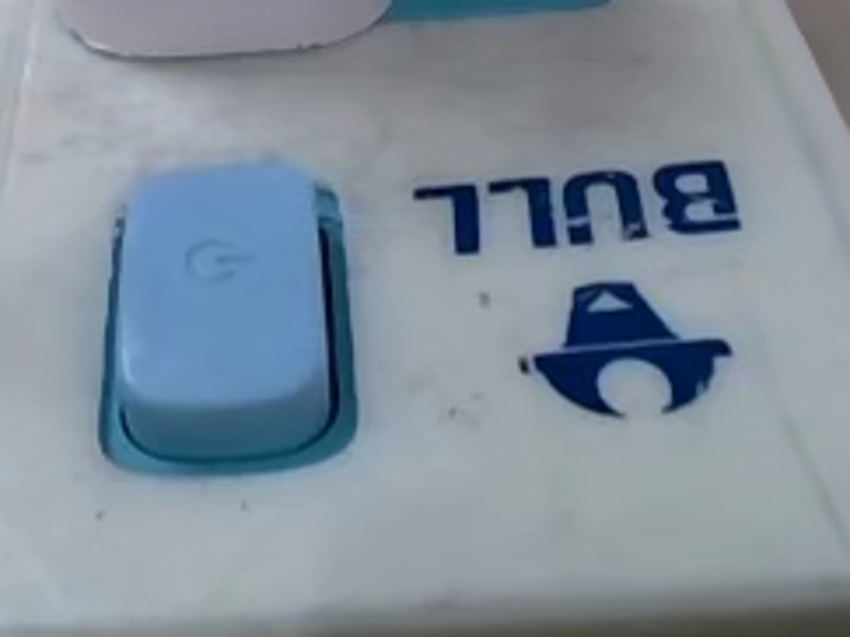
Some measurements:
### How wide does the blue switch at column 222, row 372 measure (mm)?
Best guess: 11mm.

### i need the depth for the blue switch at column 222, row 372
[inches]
The blue switch at column 222, row 372 sits about 2.6in away.

